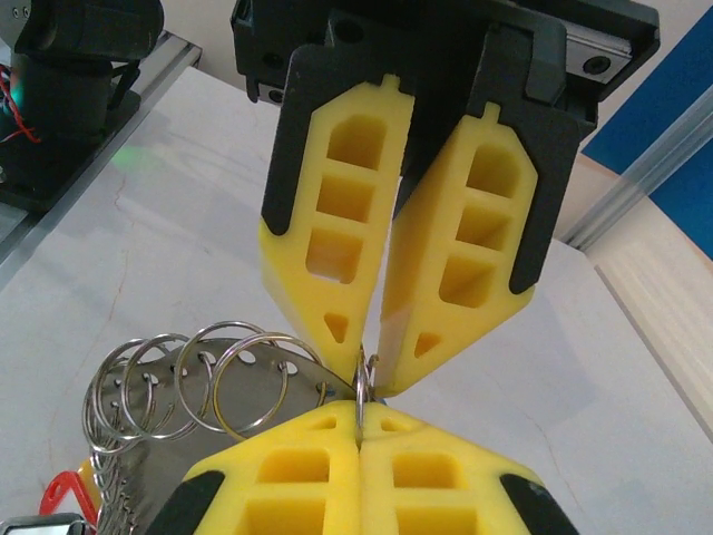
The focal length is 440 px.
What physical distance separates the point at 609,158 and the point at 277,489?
83.7 centimetres

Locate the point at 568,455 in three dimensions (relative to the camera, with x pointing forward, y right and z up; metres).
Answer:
(0.375, 0.185, -0.162)

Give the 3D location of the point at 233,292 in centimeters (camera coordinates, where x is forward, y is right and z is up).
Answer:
(32.2, -8.9, -1.8)

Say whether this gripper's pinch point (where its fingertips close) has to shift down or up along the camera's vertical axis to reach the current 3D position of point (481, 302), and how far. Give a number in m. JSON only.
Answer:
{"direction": "up", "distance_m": 0.026}

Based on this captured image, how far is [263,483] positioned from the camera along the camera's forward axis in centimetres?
6.5

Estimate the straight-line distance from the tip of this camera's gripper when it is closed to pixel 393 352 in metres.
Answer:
0.017

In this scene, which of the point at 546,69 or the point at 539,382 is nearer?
the point at 546,69

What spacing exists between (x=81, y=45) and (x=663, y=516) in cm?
57.8

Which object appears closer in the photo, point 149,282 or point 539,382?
point 149,282

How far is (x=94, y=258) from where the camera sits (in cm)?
28.5

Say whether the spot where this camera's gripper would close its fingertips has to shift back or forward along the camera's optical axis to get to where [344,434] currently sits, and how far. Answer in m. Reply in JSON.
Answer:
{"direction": "back", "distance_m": 0.018}

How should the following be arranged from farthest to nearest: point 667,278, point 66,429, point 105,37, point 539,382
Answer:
point 667,278 > point 539,382 > point 105,37 > point 66,429

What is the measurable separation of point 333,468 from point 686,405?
2.296 feet

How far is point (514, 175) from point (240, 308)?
0.255 m

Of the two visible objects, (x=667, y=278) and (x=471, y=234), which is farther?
(x=667, y=278)

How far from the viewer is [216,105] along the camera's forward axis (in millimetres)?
512

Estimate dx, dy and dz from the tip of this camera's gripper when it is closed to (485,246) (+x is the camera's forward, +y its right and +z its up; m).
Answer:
(0.003, 0.028, 0.038)

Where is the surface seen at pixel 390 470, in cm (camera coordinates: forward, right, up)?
(6.6, 0.5, -3.1)

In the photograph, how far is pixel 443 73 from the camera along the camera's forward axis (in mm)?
103

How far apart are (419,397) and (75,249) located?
0.866 ft

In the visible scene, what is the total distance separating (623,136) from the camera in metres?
0.710

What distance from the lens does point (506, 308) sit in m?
0.093

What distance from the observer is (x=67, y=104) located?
31.3 cm

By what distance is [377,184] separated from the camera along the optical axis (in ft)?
0.290

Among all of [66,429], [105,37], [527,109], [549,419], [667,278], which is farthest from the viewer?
[667,278]

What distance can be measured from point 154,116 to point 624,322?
2.206ft

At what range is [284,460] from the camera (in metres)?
0.072
